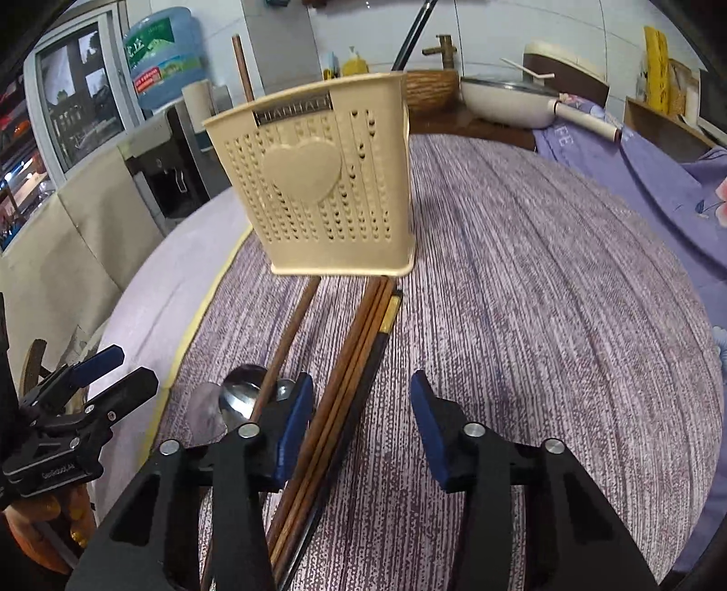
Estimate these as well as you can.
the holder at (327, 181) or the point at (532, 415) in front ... the point at (532, 415)
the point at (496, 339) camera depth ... 0.173 metres
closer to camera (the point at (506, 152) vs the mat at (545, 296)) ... the mat at (545, 296)
